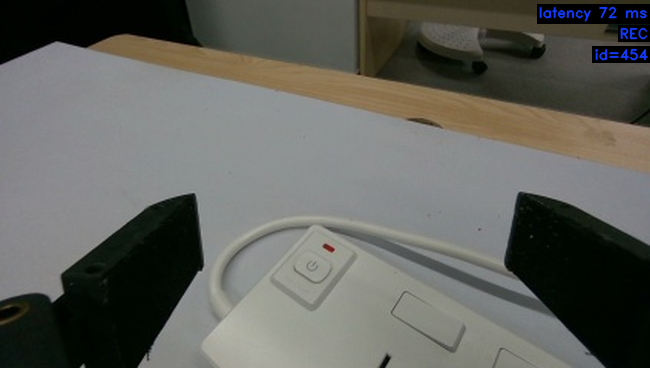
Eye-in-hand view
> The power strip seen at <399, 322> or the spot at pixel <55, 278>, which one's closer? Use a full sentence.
Comparing how far the spot at pixel <55, 278> and the power strip seen at <399, 322> are from the camera, the nearer is the power strip seen at <399, 322>.
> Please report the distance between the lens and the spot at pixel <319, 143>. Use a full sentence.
The distance from the camera to the spot at pixel <319, 143> comes out to 28.3 cm.
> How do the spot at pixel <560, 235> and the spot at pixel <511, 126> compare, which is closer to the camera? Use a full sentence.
The nearer to the camera, of the spot at pixel <560, 235> and the spot at pixel <511, 126>, is the spot at pixel <560, 235>.
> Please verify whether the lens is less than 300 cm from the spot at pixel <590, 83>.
yes
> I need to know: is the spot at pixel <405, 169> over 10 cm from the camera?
yes
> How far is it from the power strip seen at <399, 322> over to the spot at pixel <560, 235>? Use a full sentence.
The direct distance between the power strip seen at <399, 322> and the spot at pixel <560, 235> works out to 8.7 cm.
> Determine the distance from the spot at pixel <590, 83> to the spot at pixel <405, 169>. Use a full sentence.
The straight-line distance between the spot at pixel <590, 83> and the spot at pixel <405, 169> is 174.6 cm.
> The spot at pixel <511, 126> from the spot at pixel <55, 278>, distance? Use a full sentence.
distance from the spot at pixel <511, 126> to the spot at pixel <55, 278> is roughly 37.8 cm
